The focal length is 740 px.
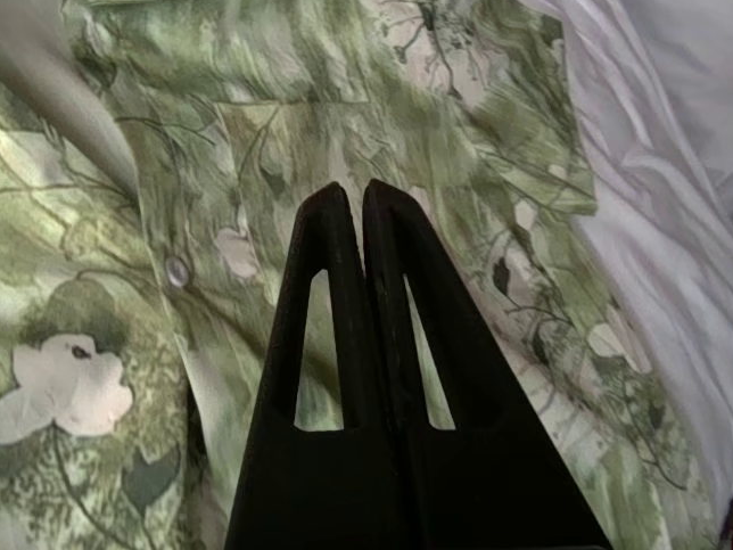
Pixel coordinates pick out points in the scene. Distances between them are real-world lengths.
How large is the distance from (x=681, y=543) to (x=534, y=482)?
43.1 cm

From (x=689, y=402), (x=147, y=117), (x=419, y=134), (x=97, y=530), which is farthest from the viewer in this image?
(x=689, y=402)

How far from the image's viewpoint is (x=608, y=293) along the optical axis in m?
0.47

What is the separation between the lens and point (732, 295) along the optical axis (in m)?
0.57

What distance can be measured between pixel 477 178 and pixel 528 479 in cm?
36.8

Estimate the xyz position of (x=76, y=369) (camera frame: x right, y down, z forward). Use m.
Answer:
(-0.104, 0.034, 0.256)

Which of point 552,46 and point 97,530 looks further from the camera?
point 552,46

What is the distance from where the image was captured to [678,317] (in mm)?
516

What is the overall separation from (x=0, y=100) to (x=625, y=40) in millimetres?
500

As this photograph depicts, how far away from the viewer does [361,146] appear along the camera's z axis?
0.39m

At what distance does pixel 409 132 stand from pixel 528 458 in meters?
0.34

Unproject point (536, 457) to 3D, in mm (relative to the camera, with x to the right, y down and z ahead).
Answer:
(18, 20, 83)

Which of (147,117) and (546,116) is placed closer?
(147,117)

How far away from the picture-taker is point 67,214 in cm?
26.8

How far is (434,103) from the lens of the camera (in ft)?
1.40

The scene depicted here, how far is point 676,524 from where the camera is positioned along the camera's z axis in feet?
1.50

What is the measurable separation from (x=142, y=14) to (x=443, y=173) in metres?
0.18

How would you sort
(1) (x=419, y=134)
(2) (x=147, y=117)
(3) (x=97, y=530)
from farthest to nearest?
(1) (x=419, y=134)
(2) (x=147, y=117)
(3) (x=97, y=530)

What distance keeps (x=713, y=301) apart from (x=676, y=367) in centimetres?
7.7

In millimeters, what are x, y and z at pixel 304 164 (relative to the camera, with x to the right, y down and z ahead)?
(-31, -54, 356)

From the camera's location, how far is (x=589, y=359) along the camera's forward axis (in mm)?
447

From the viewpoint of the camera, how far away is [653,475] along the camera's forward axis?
449 millimetres

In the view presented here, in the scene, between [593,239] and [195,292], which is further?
[593,239]
